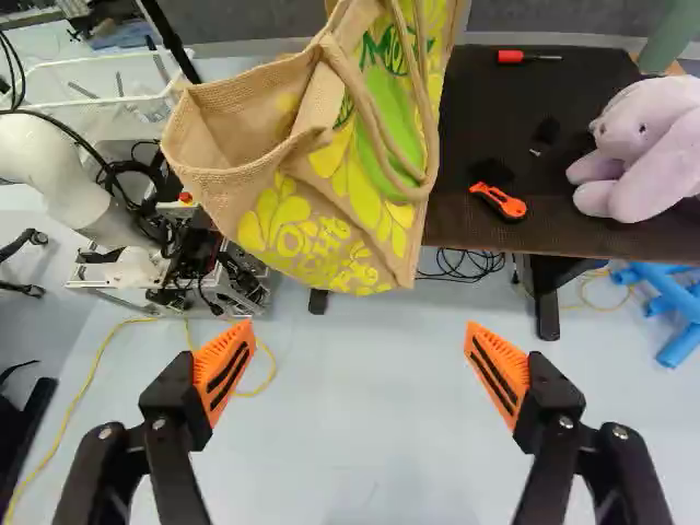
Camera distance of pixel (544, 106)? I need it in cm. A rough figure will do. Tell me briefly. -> It's 57 cm away.
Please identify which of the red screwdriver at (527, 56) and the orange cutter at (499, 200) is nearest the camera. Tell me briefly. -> The orange cutter is in front.
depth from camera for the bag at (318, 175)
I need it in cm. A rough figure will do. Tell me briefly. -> I'd estimate 26 cm.
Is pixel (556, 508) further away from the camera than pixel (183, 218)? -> Nope
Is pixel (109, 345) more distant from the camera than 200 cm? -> Nope
